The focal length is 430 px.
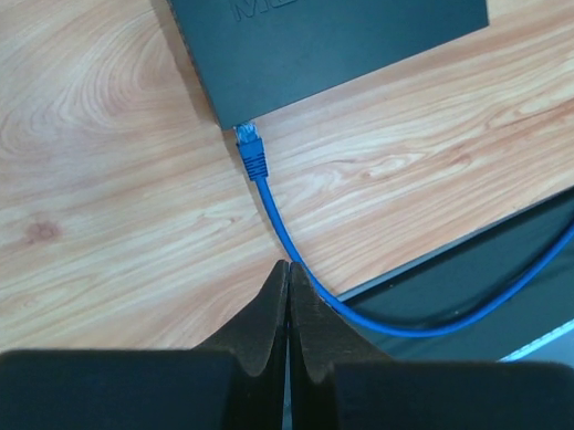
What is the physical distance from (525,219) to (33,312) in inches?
13.27

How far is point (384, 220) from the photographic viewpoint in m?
0.29

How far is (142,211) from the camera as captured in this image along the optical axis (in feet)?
0.78

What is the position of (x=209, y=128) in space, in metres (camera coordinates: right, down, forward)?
(-0.042, -0.047, 0.233)

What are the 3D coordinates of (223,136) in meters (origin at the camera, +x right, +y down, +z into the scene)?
(-0.035, -0.043, 0.237)

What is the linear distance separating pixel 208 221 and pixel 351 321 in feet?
0.41

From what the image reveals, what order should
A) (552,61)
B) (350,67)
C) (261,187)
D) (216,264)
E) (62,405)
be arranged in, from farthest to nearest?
(552,61), (216,264), (261,187), (350,67), (62,405)

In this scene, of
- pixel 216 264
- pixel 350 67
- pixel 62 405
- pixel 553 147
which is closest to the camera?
pixel 62 405

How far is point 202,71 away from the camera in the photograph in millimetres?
198

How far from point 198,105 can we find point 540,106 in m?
0.23

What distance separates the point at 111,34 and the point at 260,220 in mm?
125

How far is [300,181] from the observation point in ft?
0.85

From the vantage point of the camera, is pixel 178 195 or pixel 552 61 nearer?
pixel 178 195

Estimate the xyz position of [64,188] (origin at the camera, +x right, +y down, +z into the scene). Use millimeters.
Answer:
(-114, -14, 222)

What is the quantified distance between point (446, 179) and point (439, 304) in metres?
0.10

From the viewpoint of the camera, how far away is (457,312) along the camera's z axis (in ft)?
1.09

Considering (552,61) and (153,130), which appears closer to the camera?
(153,130)

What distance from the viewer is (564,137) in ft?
1.01

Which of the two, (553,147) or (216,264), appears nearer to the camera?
(216,264)

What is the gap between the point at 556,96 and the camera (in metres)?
0.29

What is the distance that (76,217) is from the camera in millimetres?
228

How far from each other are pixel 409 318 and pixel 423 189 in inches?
3.94

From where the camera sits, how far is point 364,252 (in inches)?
11.45
